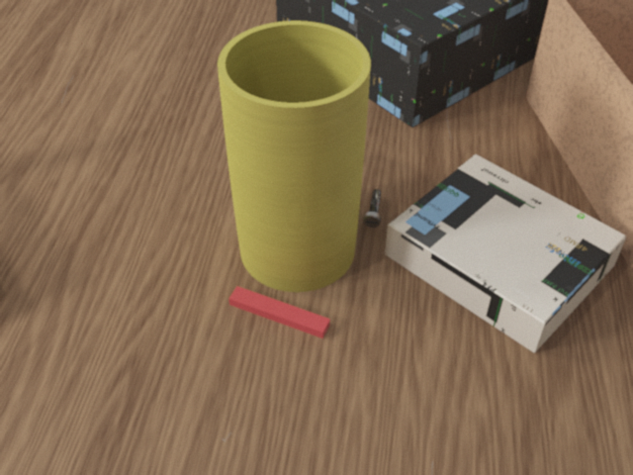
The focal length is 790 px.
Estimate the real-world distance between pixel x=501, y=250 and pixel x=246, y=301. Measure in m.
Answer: around 0.153 metres
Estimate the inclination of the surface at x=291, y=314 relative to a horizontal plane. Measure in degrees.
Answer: around 1 deg
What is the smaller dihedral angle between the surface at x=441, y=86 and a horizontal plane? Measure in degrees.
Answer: around 90 deg
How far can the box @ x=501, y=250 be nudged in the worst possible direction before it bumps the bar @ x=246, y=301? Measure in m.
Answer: around 0.065 metres
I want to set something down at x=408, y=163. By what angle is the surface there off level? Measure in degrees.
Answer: around 0 deg
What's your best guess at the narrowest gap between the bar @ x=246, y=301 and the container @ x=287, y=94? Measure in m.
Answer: around 0.011 metres
